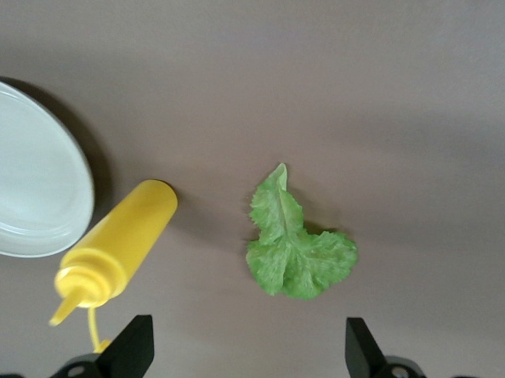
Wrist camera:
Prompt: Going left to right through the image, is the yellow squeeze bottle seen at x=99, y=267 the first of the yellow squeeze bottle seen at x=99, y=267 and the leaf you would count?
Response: yes

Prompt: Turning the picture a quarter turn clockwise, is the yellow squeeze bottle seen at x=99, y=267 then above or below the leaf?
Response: above

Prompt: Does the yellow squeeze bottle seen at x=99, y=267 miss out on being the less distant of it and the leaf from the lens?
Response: no

